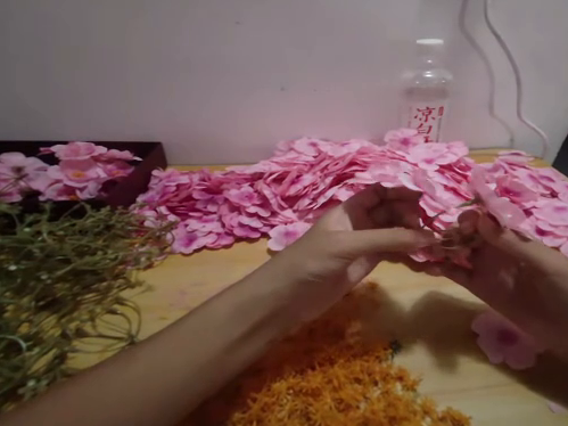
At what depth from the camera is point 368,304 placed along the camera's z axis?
312 millimetres

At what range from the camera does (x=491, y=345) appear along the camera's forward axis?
0.876ft

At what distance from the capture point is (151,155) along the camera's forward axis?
512 mm

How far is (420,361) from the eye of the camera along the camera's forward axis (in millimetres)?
270

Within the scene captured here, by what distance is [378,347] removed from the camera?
0.914 feet

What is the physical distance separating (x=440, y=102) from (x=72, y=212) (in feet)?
1.399

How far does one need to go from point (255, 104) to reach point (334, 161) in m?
0.188

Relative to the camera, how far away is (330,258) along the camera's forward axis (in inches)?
8.18

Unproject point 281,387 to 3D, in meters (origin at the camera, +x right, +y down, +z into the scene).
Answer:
(0.002, 0.144, 0.258)

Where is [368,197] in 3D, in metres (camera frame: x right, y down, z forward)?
(0.059, -0.013, 0.243)

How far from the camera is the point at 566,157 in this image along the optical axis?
4.286 ft

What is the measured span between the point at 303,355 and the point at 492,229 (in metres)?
0.176

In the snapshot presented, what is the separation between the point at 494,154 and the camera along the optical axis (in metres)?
0.499

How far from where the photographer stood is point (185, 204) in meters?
0.428

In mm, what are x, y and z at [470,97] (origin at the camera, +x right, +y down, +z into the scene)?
(263, -215, 449)
